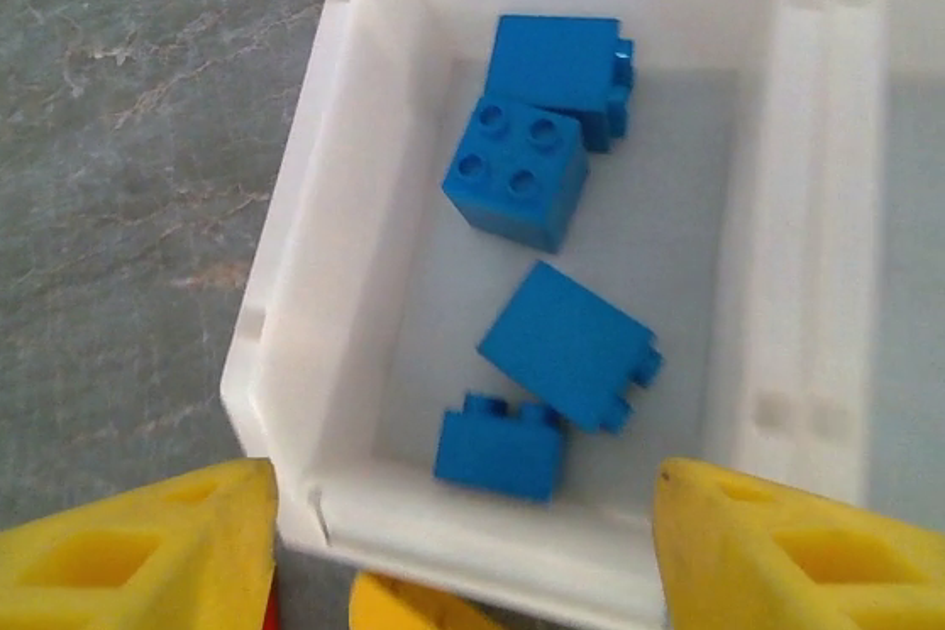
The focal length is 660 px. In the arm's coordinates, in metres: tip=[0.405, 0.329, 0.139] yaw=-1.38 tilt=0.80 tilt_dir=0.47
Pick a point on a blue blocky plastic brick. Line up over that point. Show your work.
Blue blocky plastic brick: pixel (561, 341)
Where the gripper would land: (555, 473)
Offset right in the image: about 0.004 m
Offset up in the image: about 0.034 m
Image right, in the arm's axes = (cos(yaw), sin(yaw)) = (cos(-1.38), sin(-1.38)) = (0.190, -0.982)
Image up, in the arm's axes = (-sin(yaw), cos(yaw)) = (0.982, 0.190)
Move = offset right * image right + offset up * image up = 0.004 * (0.190, -0.982) + 0.034 * (0.982, 0.190) = (0.034, 0.003) m
Goal = tip + move = (0.405, 0.329) + (0.034, 0.003) = (0.439, 0.332) m
Distance to move = sqrt(0.034^2 + 0.003^2) = 0.034 m
Lined up before the move (within 0.02 m)? 0.034 >= 0.02, so no
